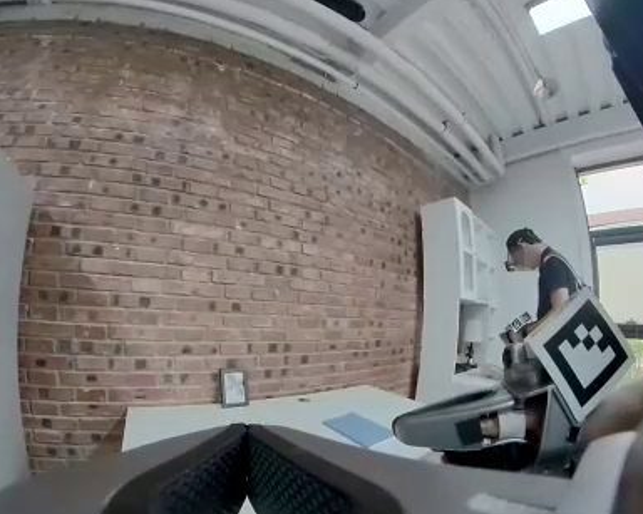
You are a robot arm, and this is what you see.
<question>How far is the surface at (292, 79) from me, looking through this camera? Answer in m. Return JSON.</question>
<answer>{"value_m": 1.382}</answer>
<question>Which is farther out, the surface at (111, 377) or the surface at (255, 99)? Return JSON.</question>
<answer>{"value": "surface at (255, 99)"}</answer>
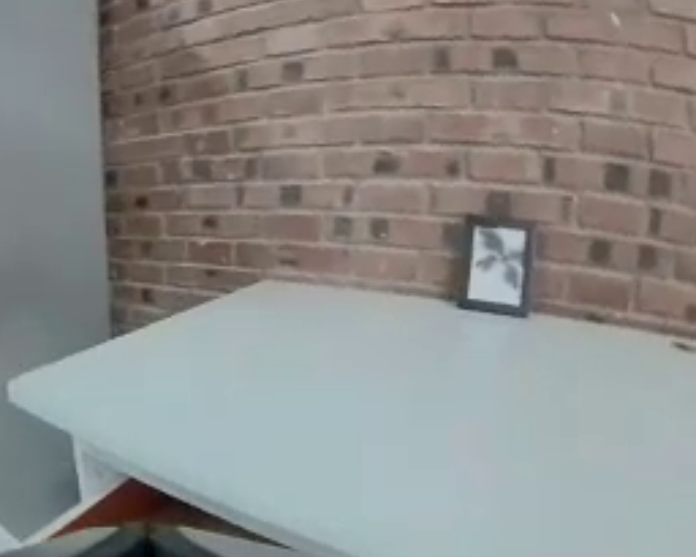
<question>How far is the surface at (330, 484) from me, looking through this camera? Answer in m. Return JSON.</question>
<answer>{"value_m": 0.235}</answer>
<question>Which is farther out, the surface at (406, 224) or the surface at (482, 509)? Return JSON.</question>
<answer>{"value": "surface at (406, 224)"}</answer>
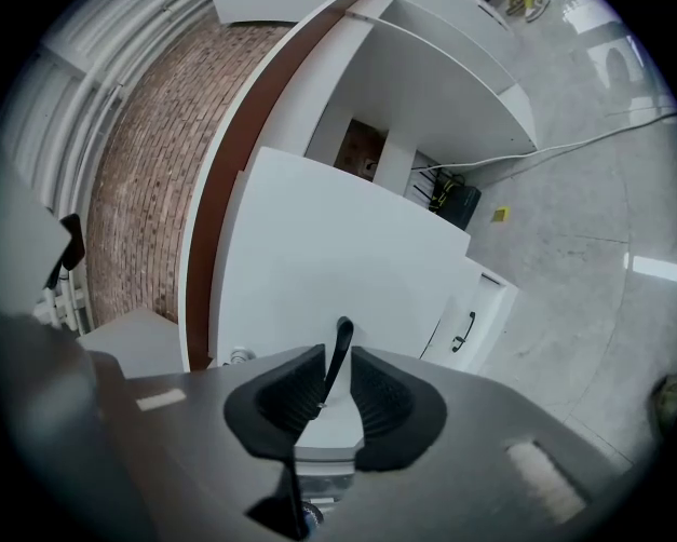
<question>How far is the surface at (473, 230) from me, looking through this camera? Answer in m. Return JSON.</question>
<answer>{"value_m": 0.554}</answer>
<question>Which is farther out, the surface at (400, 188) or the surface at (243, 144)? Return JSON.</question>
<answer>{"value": "surface at (400, 188)"}</answer>
